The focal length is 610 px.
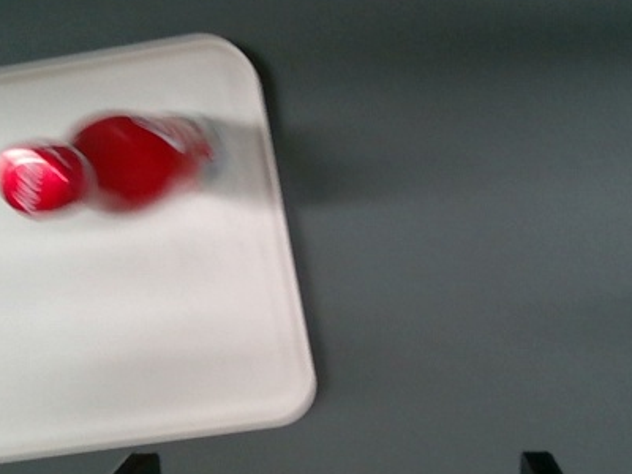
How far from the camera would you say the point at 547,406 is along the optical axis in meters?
0.427

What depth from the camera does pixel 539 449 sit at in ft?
1.423

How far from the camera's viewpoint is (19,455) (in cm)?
47.0

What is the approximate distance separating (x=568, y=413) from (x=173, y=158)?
1.071 ft

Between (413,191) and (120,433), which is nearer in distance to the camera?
(413,191)

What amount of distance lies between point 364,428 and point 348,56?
0.263 m

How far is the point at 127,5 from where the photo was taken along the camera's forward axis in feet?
1.328

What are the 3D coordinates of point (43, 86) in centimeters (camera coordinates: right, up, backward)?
(-17.8, 9.9, -41.9)

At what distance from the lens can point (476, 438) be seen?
43.7 cm

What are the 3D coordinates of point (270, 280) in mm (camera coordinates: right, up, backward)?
(-30, -30, -426)

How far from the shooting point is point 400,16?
0.390 m

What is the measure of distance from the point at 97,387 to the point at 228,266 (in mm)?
135

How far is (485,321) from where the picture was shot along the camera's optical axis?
1.379 ft

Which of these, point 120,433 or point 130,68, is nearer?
point 130,68

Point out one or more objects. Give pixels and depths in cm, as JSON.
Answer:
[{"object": "tray", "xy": [97, 349], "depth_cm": 44.7}, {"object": "red bottle", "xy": [120, 163], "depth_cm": 28.2}]

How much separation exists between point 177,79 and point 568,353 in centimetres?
32.7

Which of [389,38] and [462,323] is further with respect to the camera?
[462,323]

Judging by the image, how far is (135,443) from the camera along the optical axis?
46.0 cm
